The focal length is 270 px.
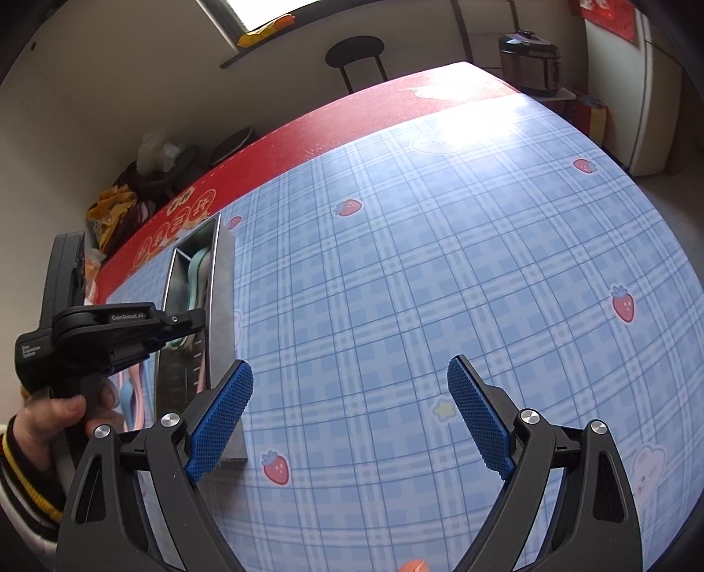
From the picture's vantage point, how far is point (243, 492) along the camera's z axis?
0.171 meters

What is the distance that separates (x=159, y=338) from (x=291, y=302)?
12.3cm

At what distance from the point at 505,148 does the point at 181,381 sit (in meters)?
0.435

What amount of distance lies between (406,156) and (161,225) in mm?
540

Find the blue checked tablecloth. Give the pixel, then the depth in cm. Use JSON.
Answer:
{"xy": [440, 264], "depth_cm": 20.2}

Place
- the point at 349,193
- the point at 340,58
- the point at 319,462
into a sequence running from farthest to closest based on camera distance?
the point at 340,58
the point at 349,193
the point at 319,462

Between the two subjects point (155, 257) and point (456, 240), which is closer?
point (456, 240)

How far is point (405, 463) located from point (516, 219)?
205 mm

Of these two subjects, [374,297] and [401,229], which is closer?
[374,297]

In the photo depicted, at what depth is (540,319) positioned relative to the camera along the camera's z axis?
0.152 meters

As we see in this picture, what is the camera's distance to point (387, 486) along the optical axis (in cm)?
14.2

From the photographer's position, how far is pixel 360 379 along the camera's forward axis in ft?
0.609

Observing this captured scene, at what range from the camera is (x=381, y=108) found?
1.184 ft

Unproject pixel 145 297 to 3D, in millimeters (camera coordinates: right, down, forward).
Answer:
(-353, 9, 382)

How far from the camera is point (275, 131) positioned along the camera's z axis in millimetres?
473

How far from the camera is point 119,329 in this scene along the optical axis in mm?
129

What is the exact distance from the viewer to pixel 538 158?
207 millimetres

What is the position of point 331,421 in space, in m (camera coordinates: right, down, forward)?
(-0.012, 0.092, 0.178)
